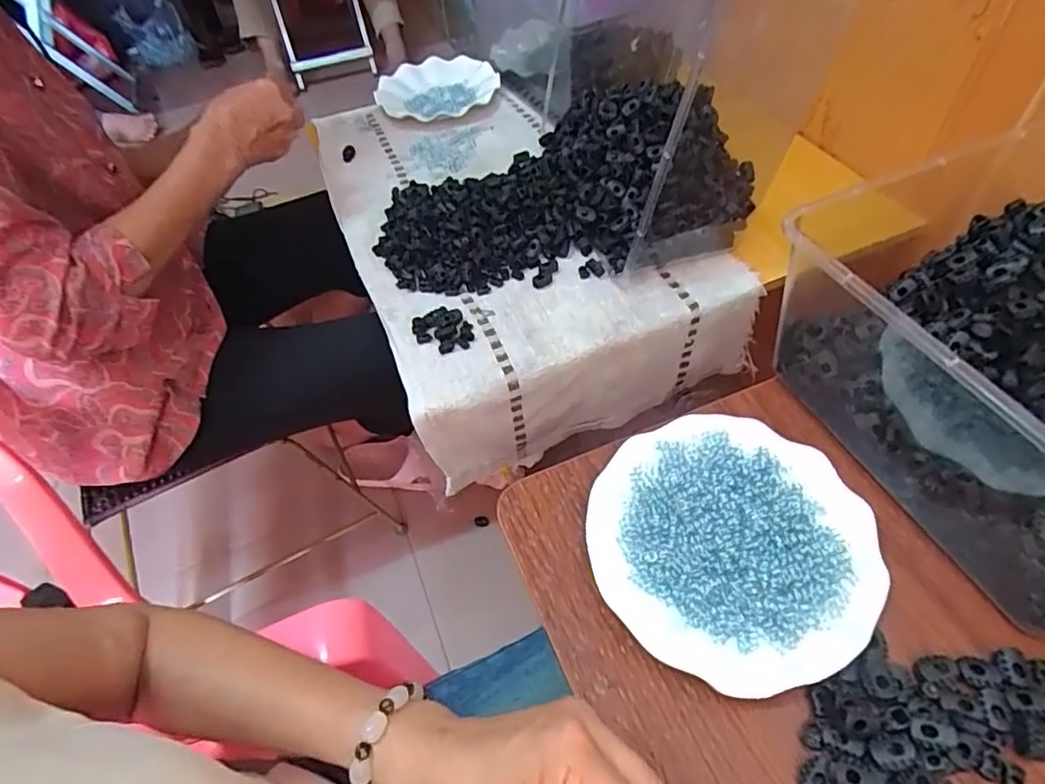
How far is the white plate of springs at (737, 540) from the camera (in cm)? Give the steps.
Endpoints: (586, 552), (882, 553)
Actual size ≈ 20.3 cm
Size in pixels = √((882 - 586)² + (553 - 552)²) = 296 px
Focal length ≈ 580 px
Depth = focal length × actual size / size in pixels = 580 × 20.3 / 296 = 39.8 cm
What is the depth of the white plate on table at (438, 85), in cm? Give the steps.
Endpoints: (374, 97), (500, 76)
Actual size ≈ 19.8 cm
Size in pixels = √((500 - 374)² + (97 - 76)²) = 128 px
Depth = focal length × actual size / size in pixels = 580 × 19.8 / 128 = 89.7 cm
